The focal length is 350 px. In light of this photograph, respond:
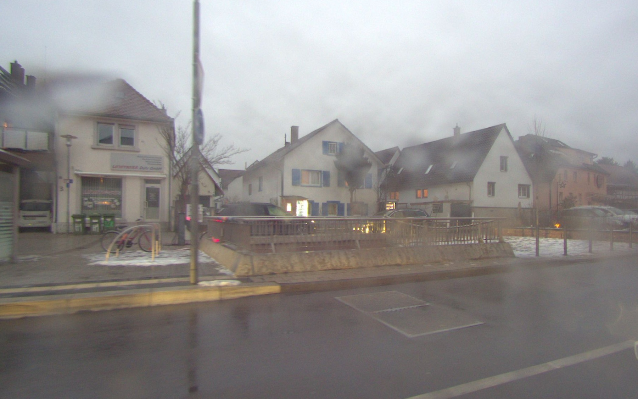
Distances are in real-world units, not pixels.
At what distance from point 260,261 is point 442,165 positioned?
3311 centimetres

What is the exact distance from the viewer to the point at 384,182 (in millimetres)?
27018

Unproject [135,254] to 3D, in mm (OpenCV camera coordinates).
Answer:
(-4938, 1429, 9312)

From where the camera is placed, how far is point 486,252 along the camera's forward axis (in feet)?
30.8

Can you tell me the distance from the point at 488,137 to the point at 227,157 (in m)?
28.4

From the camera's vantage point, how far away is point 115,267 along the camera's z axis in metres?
7.35

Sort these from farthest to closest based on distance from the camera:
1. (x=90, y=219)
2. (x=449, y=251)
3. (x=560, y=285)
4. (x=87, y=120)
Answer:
(x=87, y=120)
(x=90, y=219)
(x=449, y=251)
(x=560, y=285)

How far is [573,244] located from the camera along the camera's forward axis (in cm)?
1340

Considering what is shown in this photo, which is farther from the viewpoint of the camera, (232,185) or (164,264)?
(232,185)

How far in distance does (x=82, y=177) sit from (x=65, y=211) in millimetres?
2008

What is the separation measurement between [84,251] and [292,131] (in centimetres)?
2214

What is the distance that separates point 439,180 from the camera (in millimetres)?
34710

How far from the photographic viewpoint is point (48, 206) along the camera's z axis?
1924 cm

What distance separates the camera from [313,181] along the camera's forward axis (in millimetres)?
26321

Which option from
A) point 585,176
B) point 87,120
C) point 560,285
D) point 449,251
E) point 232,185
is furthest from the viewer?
point 232,185

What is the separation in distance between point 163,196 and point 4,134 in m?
7.84

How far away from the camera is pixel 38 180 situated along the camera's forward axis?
78.9 ft

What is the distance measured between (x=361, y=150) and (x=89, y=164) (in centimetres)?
1723

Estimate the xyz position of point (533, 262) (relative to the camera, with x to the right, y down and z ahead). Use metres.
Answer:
(5.49, 1.56, 9.00)

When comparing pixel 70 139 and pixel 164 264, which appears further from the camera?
pixel 70 139

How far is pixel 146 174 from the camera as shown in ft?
65.7

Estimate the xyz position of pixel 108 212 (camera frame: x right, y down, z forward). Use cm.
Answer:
(-1103, 64, 1813)

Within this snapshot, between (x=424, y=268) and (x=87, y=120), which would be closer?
(x=424, y=268)
